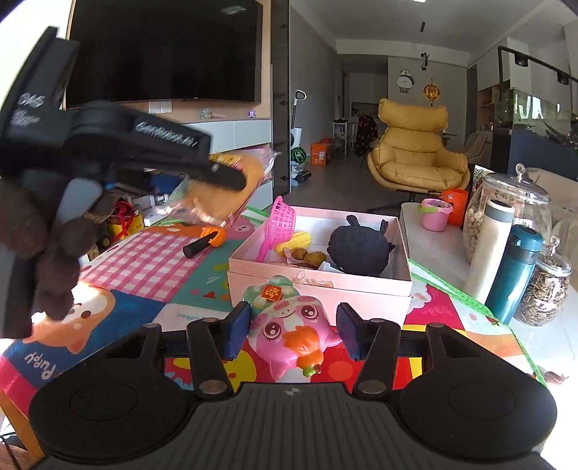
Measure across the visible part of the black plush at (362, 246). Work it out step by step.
True size ≈ 8.8 cm
Edge pixels: (328, 241), (391, 251)
Apparent size = √((391 - 328)² + (251 - 241)²) = 64 px
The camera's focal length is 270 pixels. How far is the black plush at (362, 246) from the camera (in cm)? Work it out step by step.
Depth = focal length × true size / apparent size = 270 × 8.8 / 64 = 37.1 cm
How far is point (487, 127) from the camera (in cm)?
330.4
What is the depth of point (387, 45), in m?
4.054
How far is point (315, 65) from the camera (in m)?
3.690
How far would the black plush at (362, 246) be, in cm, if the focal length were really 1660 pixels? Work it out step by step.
Depth = focal length × true size / apparent size = 1660 × 8.8 / 64 = 228.3 cm
